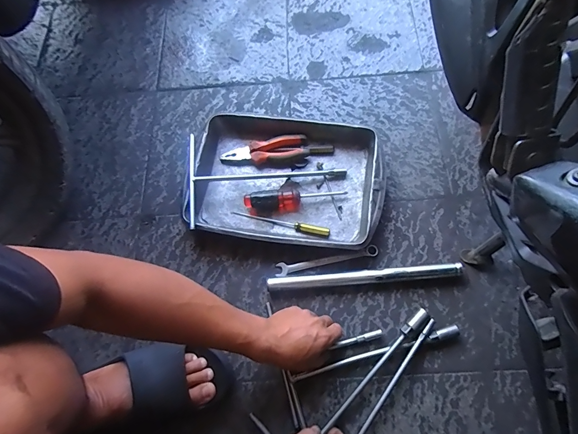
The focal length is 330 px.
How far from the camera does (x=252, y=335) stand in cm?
43.5

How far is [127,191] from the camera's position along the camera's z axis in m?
0.682

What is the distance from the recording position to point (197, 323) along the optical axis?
0.397m

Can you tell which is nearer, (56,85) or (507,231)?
(507,231)

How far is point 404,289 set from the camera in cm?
56.1

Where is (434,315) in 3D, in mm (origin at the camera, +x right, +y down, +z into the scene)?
(245, 166, 540)

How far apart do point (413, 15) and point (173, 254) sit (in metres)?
0.751

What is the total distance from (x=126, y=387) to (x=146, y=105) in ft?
1.846

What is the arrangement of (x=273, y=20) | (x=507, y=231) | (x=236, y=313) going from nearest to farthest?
(x=507, y=231)
(x=236, y=313)
(x=273, y=20)

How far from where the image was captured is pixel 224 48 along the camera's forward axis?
0.777m

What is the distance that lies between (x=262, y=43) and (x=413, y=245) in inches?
22.59

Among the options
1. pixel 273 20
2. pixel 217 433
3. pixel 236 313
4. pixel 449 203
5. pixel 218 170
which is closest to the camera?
pixel 236 313

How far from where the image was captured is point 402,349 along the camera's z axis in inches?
20.56

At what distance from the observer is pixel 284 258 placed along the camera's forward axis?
1.959ft

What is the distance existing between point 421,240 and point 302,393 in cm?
33.1

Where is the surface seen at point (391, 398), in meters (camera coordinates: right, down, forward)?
(0.162, 0.286, 0.510)

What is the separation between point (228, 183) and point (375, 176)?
11.24 inches

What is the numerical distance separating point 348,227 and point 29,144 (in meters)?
0.567

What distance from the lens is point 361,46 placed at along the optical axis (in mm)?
742

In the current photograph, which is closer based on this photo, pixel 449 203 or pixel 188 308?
pixel 188 308

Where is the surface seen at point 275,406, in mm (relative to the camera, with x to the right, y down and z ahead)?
(-19, 304, 529)

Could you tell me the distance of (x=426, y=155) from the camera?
63.9 cm

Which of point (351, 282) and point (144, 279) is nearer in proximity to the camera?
point (144, 279)
